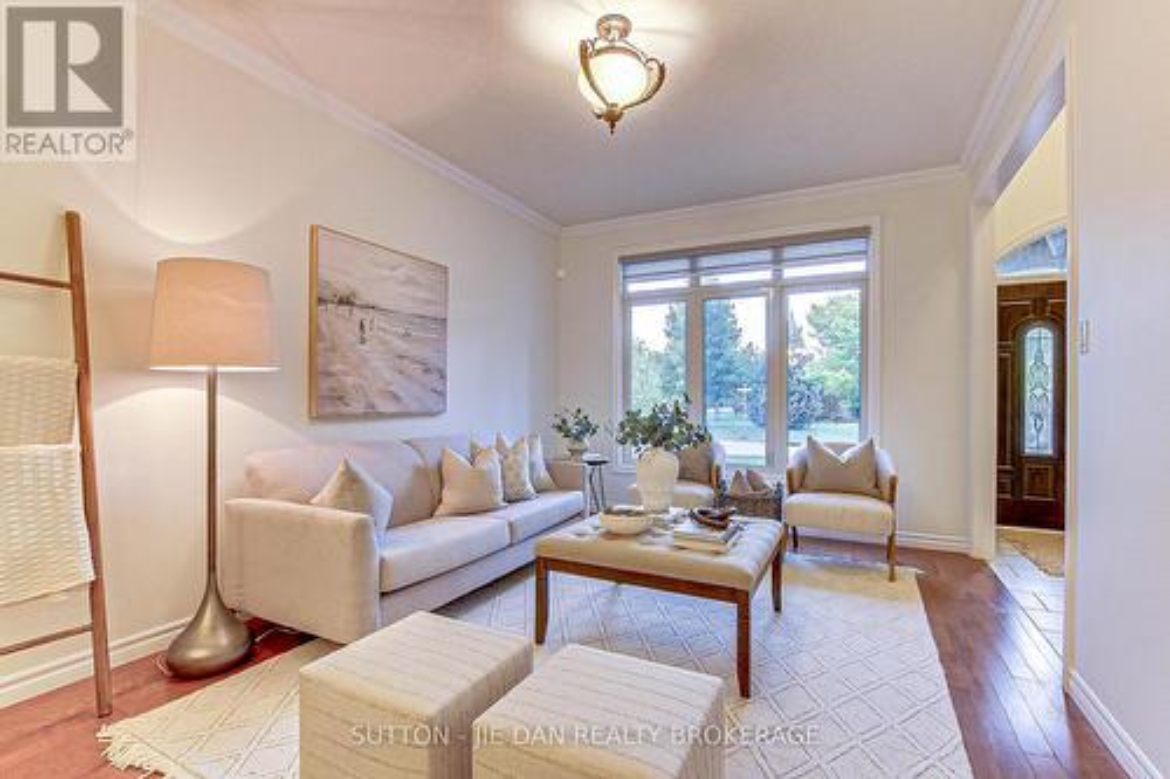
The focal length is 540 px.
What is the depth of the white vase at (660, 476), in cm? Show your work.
Opposite edges: (657, 447), (657, 512)
Real span: about 34.1 cm
Span in the image = 512 - 447 = 65 px
Distance from the camera = focal length * real span / span in the image = 540 * 34.1 / 65 = 283.3 cm
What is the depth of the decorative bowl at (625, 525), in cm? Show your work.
Opposite edges: (599, 523), (651, 526)
Real span: about 25.1 cm
Span in the image = sqrt((651 - 599)^2 + (526 - 523)^2) = 52 px
Distance from the camera = focal length * real span / span in the image = 540 * 25.1 / 52 = 260.7 cm
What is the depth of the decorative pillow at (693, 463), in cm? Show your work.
Opposite edges: (705, 442), (705, 485)
Real span: about 35.2 cm
Span in the image = 485 - 442 = 43 px
Distance from the camera = focal length * real span / span in the image = 540 * 35.2 / 43 = 442.0 cm
